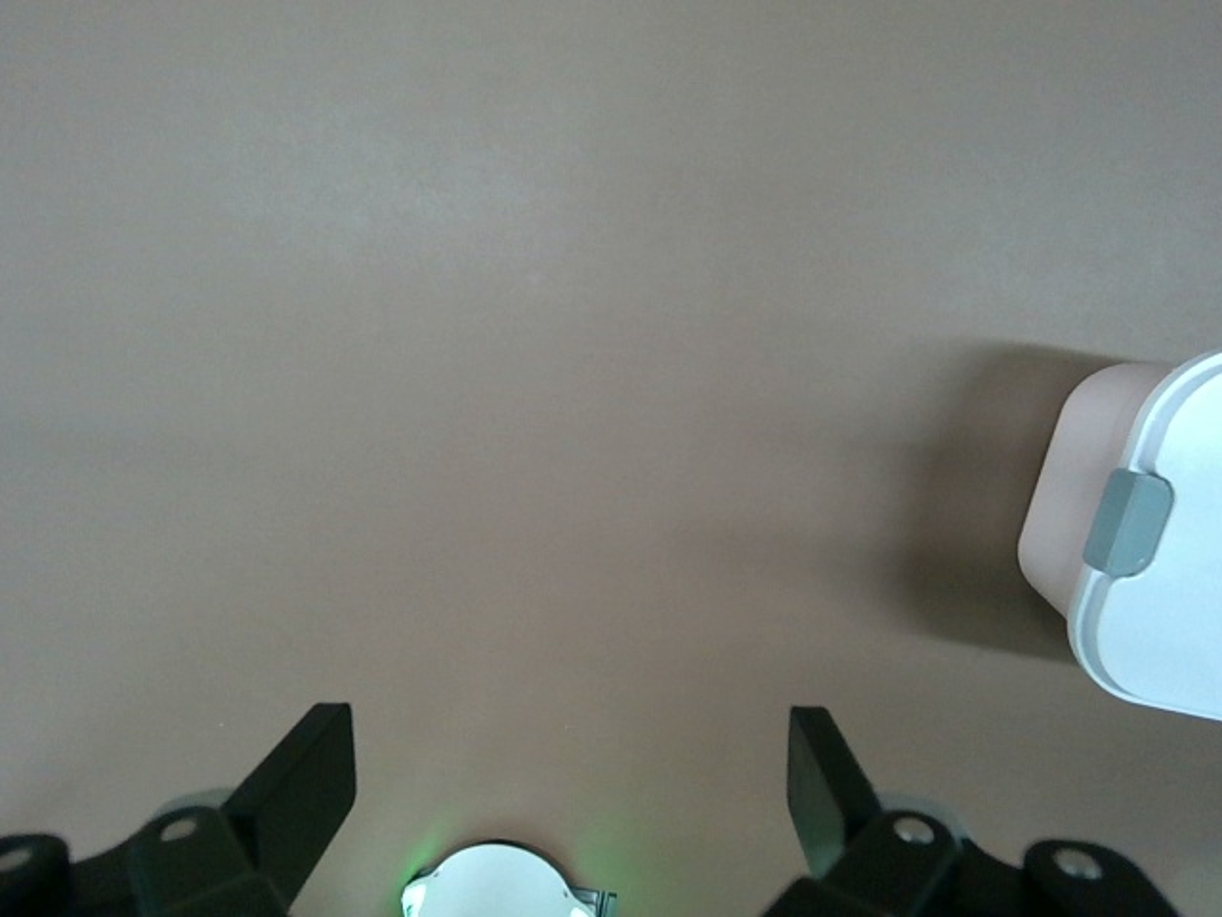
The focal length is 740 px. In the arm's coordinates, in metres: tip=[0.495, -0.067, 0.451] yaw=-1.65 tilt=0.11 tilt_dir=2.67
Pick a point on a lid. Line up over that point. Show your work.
Lid: pixel (1148, 600)
Spot straight below the gripper: (627, 443)
Error right in the picture ≈ 0.306 m
Error up in the picture ≈ -0.072 m
Picture right, in the arm's axes = (cos(yaw), sin(yaw)) = (cos(-1.65), sin(-1.65)) = (-0.079, -0.997)
Picture up, in the arm's axes = (-sin(yaw), cos(yaw)) = (0.997, -0.079)
Move = error right × picture right + error up × picture up = 0.306 × (-0.079, -0.997) + (-0.072) × (0.997, -0.079) = (-0.096, -0.299) m
Goal = tip + move = (0.495, -0.067) + (-0.096, -0.299) = (0.399, -0.366) m
Length of the move = √((-0.096)² + (-0.299)²) = 0.314 m
Lined up before moving (within 0.02 m)? 0.314 ≥ 0.02, so no
